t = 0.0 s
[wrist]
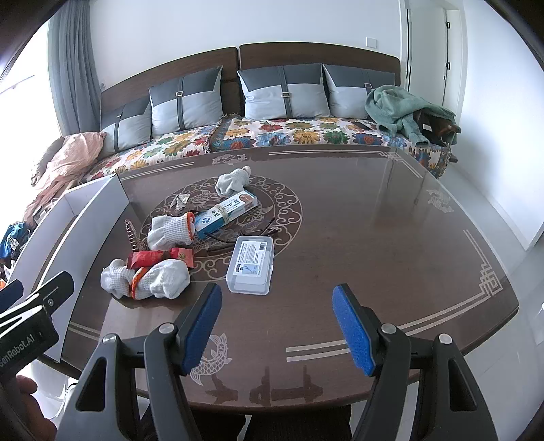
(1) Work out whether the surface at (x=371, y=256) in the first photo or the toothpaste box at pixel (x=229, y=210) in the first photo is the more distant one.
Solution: the toothpaste box at pixel (x=229, y=210) in the first photo
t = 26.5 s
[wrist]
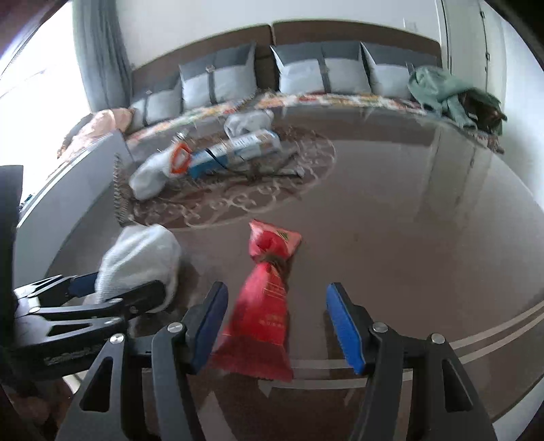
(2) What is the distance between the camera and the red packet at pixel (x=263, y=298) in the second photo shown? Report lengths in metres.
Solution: ~0.108 m
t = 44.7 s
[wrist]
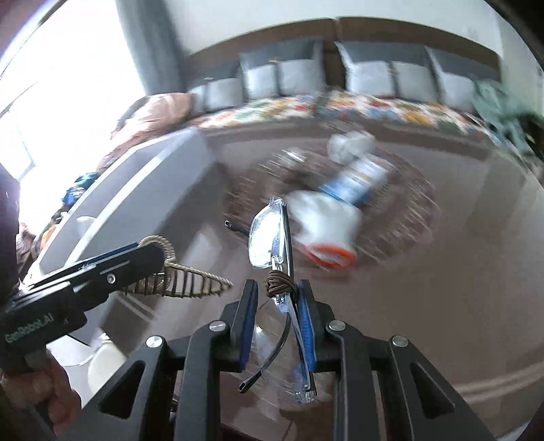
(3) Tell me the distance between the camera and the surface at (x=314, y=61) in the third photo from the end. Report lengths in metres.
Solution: ~1.120 m
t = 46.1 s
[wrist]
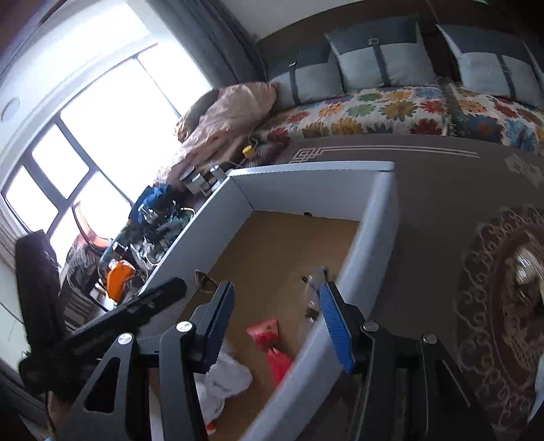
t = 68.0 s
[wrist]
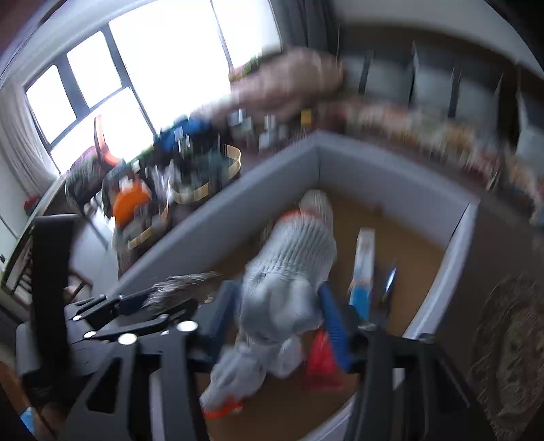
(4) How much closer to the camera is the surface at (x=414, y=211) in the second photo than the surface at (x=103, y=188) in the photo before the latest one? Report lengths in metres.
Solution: 1.913 m
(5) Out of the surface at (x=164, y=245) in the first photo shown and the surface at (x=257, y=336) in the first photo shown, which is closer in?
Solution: the surface at (x=257, y=336) in the first photo shown
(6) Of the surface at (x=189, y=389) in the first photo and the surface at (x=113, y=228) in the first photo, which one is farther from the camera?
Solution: the surface at (x=113, y=228) in the first photo
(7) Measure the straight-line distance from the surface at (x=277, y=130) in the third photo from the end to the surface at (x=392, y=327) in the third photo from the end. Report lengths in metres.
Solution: ~0.537 m
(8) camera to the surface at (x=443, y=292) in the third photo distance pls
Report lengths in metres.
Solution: ~0.164 m
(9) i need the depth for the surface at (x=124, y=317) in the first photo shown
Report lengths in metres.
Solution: ~0.263 m
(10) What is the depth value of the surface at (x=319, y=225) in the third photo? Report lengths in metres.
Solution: ~0.215 m
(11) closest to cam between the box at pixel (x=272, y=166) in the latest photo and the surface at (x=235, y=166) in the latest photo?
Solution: the box at pixel (x=272, y=166) in the latest photo
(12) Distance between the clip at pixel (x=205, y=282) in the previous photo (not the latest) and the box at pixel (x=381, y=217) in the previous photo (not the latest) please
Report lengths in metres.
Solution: ~0.321 m
